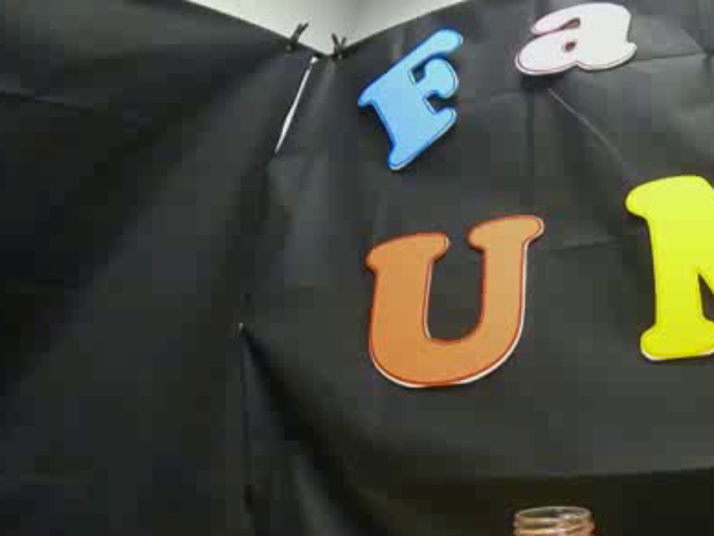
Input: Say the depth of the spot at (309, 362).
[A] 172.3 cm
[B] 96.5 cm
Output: B
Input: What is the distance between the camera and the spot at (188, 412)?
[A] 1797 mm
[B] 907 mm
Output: B
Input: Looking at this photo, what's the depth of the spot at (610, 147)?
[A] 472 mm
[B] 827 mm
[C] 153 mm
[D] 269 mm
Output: B
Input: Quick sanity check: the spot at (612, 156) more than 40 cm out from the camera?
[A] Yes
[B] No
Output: A
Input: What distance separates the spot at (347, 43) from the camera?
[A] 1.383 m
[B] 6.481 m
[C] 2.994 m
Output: A
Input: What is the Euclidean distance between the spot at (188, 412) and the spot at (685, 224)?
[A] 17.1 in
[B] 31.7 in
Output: B
